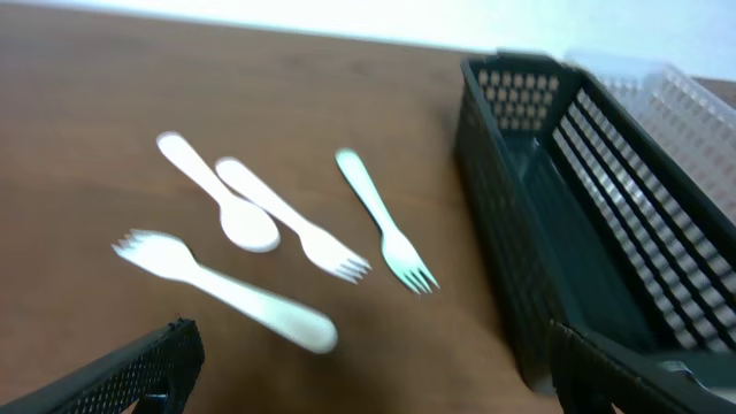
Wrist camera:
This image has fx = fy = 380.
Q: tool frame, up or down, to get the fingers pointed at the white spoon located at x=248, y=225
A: down
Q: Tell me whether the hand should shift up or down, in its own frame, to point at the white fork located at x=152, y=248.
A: down
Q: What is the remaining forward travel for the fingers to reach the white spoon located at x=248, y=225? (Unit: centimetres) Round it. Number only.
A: 17
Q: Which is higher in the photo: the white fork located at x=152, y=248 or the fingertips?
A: The white fork located at x=152, y=248.
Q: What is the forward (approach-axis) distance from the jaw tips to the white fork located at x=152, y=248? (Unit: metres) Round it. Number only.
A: 0.15
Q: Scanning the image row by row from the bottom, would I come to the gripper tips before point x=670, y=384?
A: No.
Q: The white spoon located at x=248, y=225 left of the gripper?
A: Yes.
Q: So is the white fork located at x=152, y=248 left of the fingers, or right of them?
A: left
